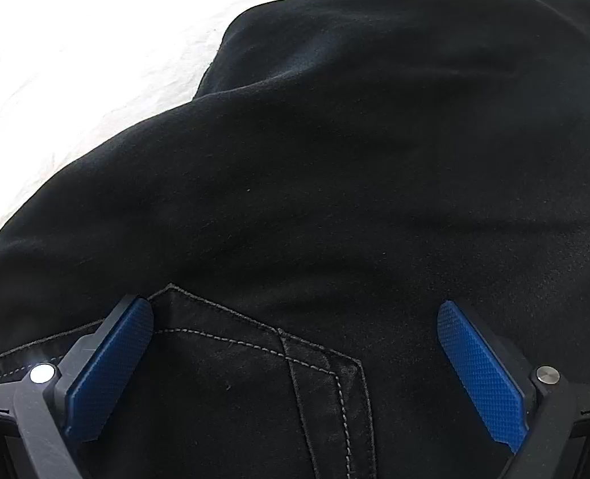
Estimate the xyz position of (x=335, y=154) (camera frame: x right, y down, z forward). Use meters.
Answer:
(0.015, -0.033, 0.133)

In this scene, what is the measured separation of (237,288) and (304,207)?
0.126ft

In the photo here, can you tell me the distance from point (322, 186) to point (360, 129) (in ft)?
0.09

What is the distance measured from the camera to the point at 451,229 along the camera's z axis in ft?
0.43

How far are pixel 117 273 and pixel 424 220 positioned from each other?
121 millimetres

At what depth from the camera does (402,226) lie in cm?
13.1

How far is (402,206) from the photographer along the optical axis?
0.13 m

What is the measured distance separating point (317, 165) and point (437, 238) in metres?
0.06

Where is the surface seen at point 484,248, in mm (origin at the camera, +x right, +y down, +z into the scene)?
(76, 5, 128)

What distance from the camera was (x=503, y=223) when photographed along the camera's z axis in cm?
13.0

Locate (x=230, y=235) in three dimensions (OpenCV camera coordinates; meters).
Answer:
(-0.023, -0.001, 0.126)

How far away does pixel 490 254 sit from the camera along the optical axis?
0.13 m

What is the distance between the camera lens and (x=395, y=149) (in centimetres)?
13.6

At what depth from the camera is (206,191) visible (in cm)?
12.5

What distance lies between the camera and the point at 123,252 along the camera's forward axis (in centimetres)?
12.4

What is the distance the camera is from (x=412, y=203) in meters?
0.13
